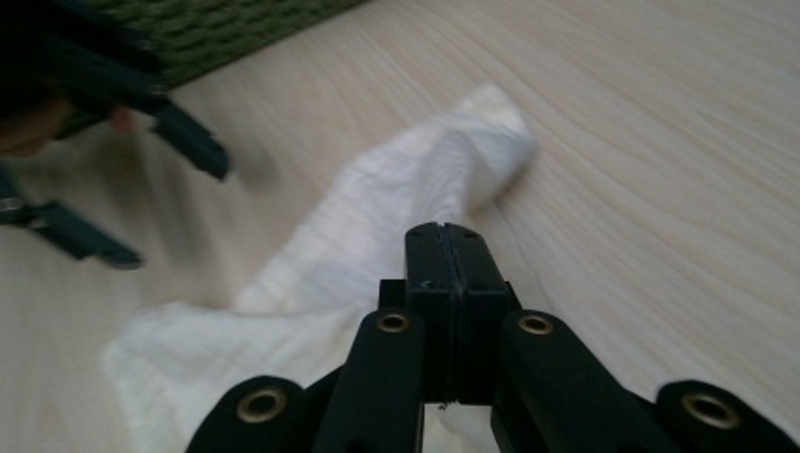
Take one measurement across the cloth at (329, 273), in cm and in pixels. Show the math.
Physical size ≈ 23.1 cm
Edges: (127, 420), (526, 132)
Size in the image = √((526 − 127)² + (420 − 132)²) = 492 px
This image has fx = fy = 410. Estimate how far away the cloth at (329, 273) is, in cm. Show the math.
Depth = focal length × physical size / size in the image = 410 × 23.1 / 492 = 19.2 cm
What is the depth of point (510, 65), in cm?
25.2
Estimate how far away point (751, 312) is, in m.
0.162
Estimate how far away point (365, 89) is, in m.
0.259
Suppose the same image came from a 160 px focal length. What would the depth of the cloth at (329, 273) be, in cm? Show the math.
Depth = focal length × physical size / size in the image = 160 × 23.1 / 492 = 7.5 cm
